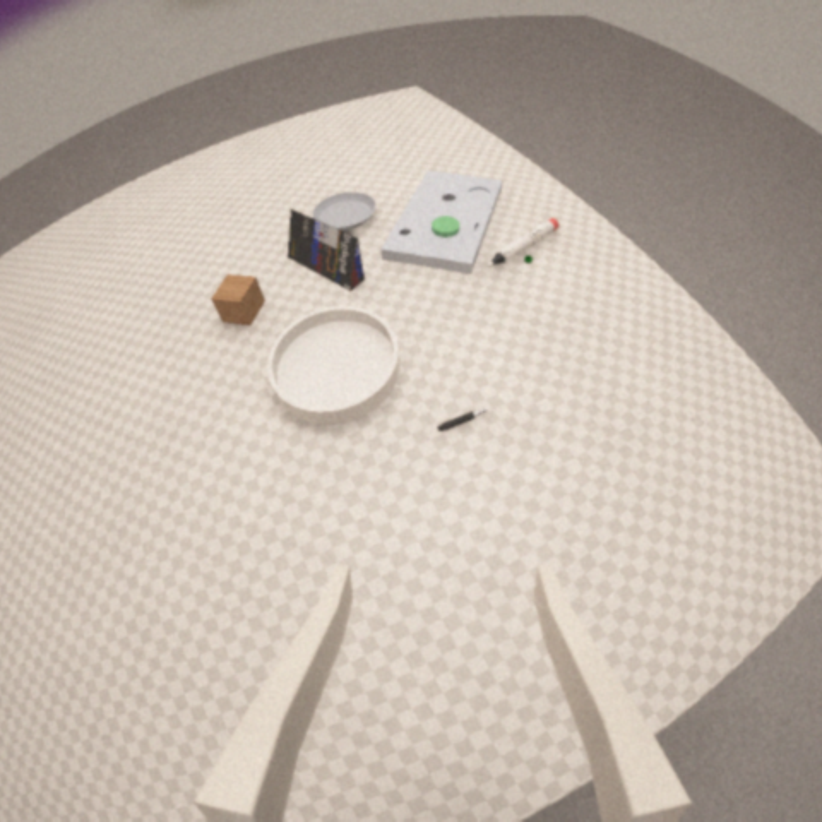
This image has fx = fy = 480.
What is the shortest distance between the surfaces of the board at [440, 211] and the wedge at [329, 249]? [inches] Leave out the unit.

1.4

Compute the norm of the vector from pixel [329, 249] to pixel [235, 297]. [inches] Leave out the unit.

4.5

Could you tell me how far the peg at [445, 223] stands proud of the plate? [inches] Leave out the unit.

0.3

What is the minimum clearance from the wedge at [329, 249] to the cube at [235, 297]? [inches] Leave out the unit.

2.5

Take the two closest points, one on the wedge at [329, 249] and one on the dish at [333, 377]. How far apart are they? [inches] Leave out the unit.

1.7

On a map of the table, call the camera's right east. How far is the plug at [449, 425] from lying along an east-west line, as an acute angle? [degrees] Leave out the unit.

23

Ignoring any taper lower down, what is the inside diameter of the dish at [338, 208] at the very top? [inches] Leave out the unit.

3.1

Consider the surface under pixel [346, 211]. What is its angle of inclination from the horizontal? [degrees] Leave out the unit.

0

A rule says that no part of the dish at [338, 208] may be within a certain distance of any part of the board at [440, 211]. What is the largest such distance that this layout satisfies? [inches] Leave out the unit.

1.5

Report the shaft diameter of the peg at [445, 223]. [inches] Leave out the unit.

1.3

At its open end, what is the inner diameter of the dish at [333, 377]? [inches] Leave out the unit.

4.5

